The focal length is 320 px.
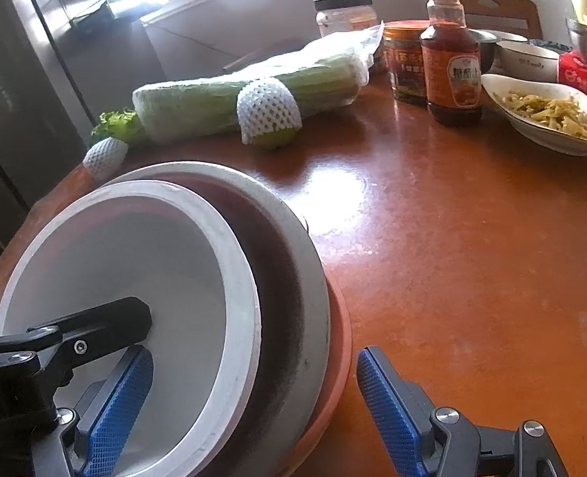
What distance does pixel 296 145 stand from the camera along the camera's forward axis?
317mm

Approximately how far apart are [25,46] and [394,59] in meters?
0.91

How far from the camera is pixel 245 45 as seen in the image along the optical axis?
1.16m

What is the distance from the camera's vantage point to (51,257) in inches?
4.14

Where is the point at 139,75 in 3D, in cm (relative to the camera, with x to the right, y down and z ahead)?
(-56.7, -64.1, 102.9)

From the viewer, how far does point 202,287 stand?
11.9 centimetres

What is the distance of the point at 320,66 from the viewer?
12.02 inches

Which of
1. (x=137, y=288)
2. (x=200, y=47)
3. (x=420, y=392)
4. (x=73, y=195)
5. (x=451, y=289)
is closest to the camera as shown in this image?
(x=420, y=392)

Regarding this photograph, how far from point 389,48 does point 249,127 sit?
197mm

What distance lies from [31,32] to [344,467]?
1050 millimetres

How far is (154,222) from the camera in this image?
112 mm

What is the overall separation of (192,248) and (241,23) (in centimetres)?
133.3

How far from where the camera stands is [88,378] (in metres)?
0.11

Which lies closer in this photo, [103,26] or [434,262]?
[434,262]

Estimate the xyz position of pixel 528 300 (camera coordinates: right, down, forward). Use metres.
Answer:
(0.131, 0.031, 0.142)

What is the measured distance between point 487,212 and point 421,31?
221mm

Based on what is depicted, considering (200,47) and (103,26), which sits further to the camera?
(200,47)

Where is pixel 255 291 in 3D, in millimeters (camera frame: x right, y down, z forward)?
(-10, 14, 81)

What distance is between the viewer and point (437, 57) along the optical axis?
0.25 metres

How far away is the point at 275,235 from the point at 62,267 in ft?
0.29

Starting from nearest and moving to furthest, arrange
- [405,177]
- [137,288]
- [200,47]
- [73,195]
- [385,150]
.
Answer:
[137,288] < [405,177] < [385,150] < [73,195] < [200,47]

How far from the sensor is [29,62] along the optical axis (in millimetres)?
566

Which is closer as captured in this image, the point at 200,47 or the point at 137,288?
the point at 137,288
